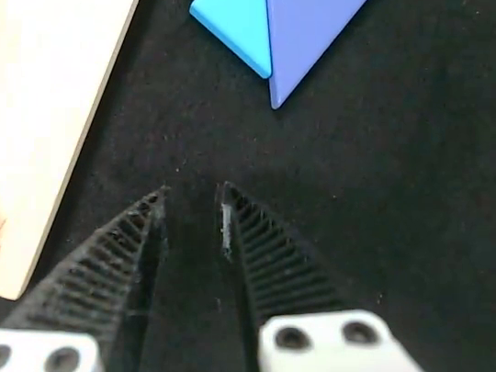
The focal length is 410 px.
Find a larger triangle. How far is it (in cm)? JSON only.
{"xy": [322, 5], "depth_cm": 14.2}
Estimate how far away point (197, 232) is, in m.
0.144
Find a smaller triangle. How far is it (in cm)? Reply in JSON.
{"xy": [235, 0], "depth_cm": 13.8}
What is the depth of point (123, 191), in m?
0.141
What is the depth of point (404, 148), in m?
0.155
